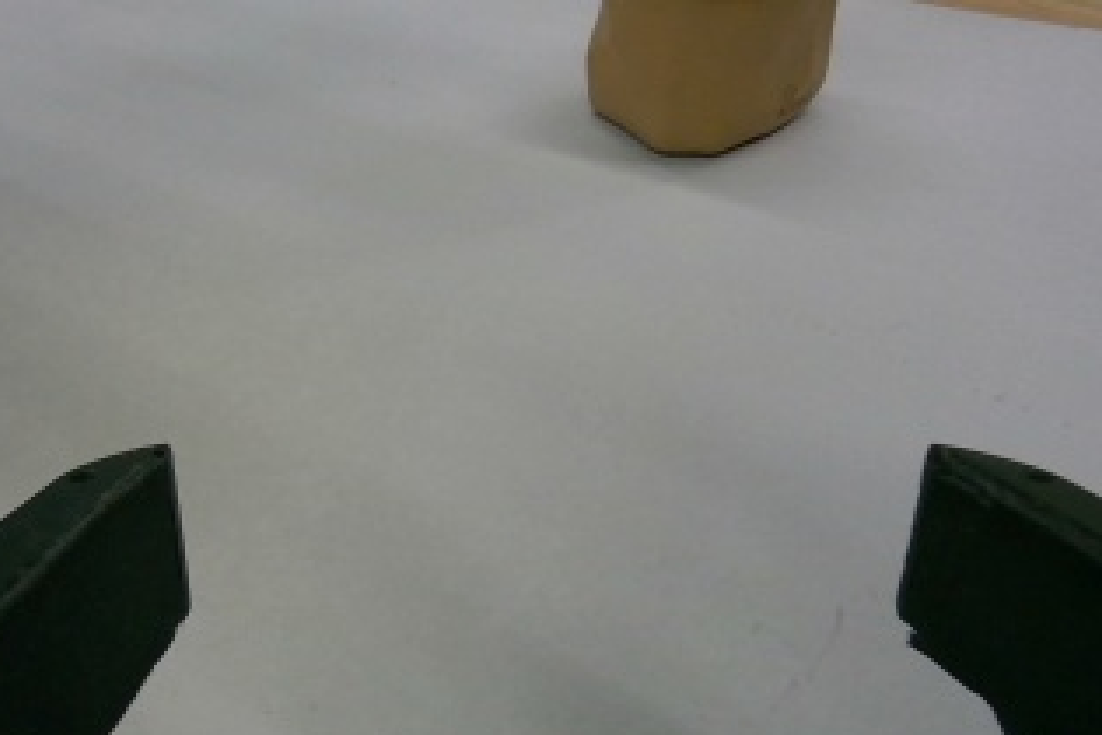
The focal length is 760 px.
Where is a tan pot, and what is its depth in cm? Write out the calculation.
Location: (704, 68)
Opposite edges: (589, 77), (820, 77)
Apparent size = 820 - 589 = 231 px
Actual size ≈ 7.8 cm
Distance = focal length × actual size / apparent size = 760 × 7.8 / 231 = 25.7 cm
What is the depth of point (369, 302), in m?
0.224
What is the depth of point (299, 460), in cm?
18.6
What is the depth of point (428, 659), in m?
0.151
